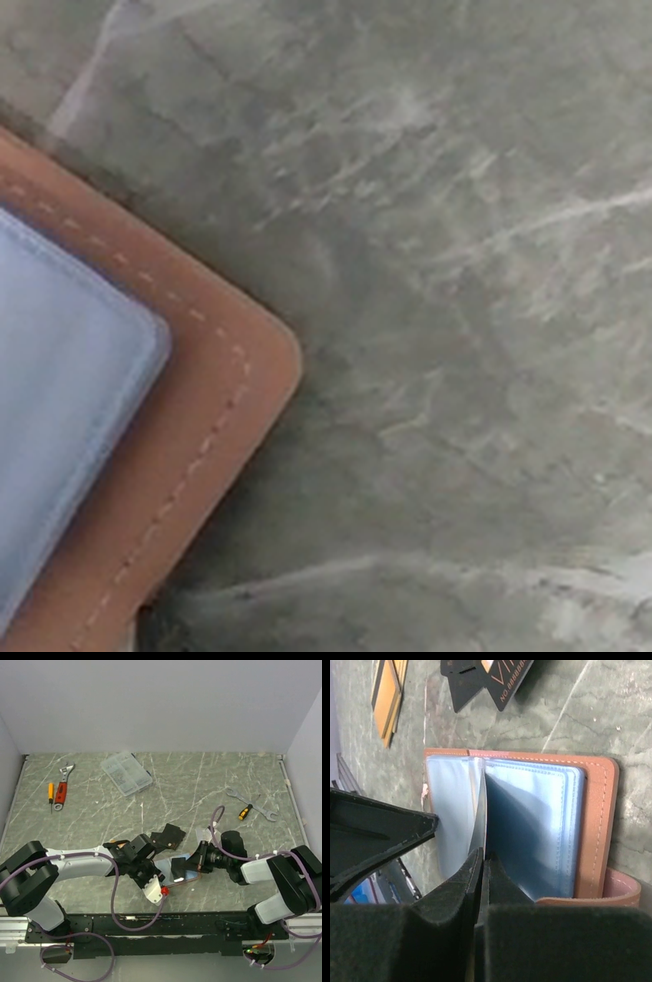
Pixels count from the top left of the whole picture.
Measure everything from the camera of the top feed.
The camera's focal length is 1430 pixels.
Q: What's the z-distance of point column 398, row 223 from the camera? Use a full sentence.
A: Point column 398, row 223 lies at roughly 5.2 inches from the camera.
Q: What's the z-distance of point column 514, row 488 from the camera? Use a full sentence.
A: Point column 514, row 488 lies at roughly 5.3 inches from the camera.
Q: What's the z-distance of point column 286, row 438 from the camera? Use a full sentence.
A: Point column 286, row 438 lies at roughly 5.5 inches from the camera.
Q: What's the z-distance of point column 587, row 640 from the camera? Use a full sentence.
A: Point column 587, row 640 lies at roughly 5.4 inches from the camera.
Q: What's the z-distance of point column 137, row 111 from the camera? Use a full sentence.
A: Point column 137, row 111 lies at roughly 5.3 inches from the camera.
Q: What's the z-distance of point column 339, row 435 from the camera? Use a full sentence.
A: Point column 339, row 435 lies at roughly 5.4 inches from the camera.
